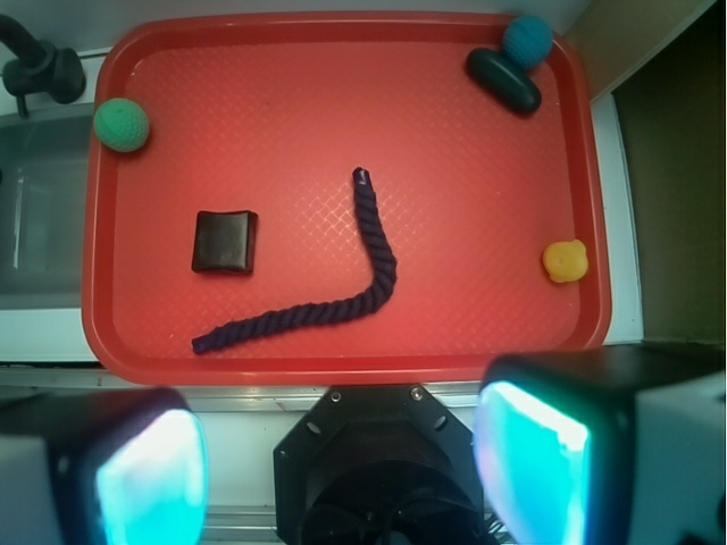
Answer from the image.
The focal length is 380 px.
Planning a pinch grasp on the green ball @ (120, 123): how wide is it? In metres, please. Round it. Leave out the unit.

0.04

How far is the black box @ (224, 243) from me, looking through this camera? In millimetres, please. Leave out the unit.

267

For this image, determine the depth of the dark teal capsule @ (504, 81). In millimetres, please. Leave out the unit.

297

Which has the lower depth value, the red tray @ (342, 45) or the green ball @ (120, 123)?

green ball

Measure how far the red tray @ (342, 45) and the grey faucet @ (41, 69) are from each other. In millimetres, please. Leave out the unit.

247

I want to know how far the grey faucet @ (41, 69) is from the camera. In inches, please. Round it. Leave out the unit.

11

